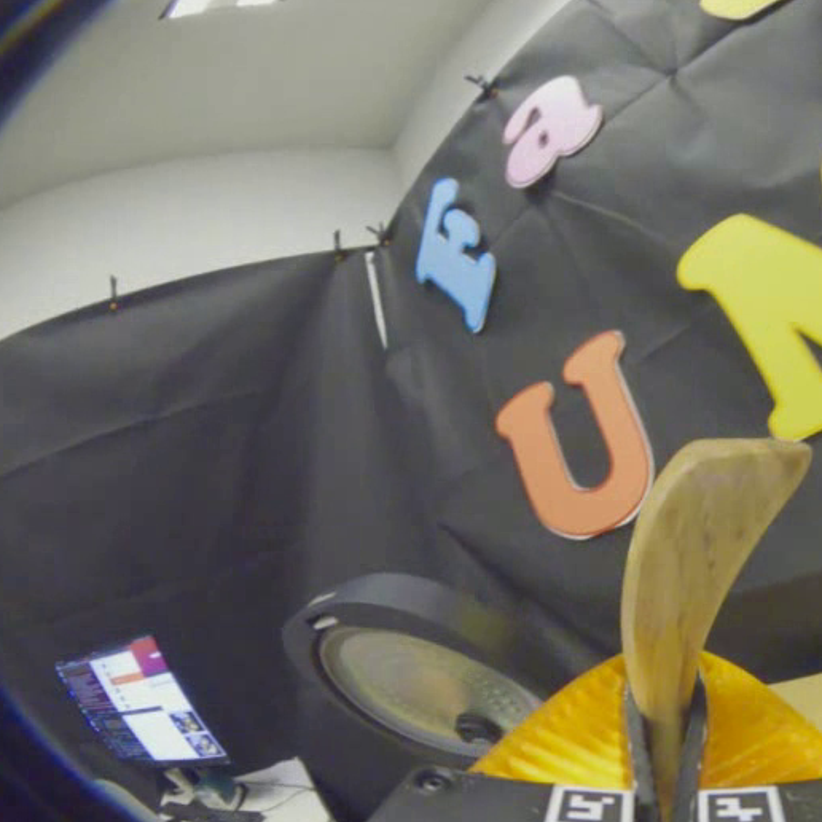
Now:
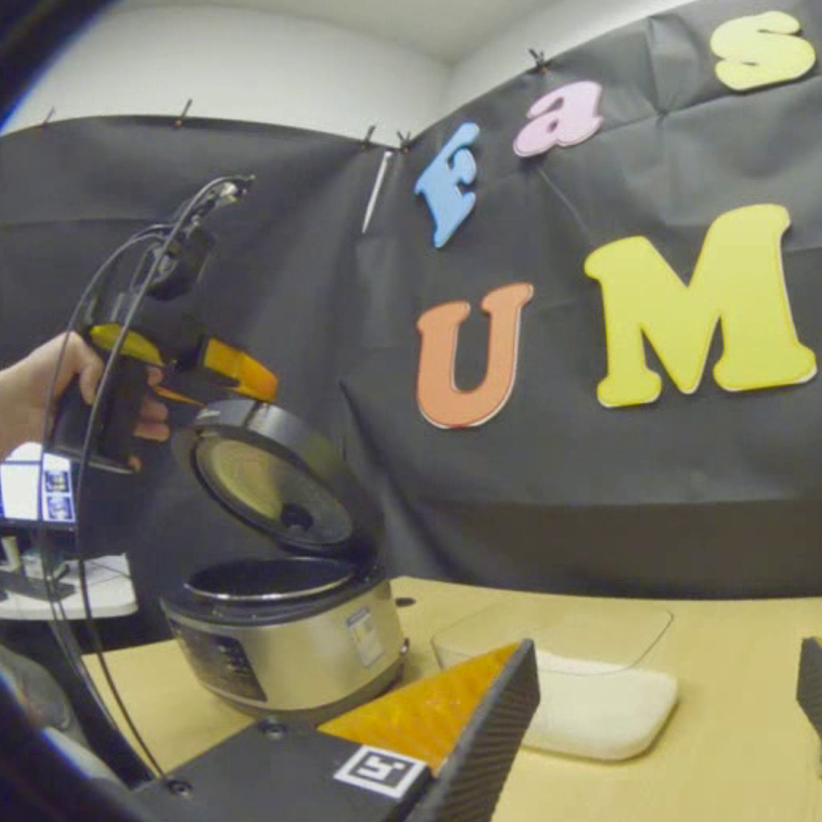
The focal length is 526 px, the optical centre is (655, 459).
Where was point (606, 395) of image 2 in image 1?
[785, 428]
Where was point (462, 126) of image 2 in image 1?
[436, 188]
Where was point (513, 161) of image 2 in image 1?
[517, 197]
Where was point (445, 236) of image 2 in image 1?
[479, 316]
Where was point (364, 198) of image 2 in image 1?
[367, 312]
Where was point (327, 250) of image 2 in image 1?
[352, 378]
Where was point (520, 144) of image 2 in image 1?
[514, 175]
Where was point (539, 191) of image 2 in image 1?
[568, 217]
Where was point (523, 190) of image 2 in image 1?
[547, 224]
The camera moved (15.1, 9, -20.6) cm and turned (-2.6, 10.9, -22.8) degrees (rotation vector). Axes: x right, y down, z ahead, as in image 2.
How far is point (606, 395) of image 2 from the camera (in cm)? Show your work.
Match in image 1: (785, 428)
Lens distortion: too large to triangulate
Depth by eye: about 85.7 cm
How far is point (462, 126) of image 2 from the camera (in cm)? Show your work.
Match in image 1: (436, 188)
Lens distortion: too large to triangulate
Depth by eye: about 105.0 cm
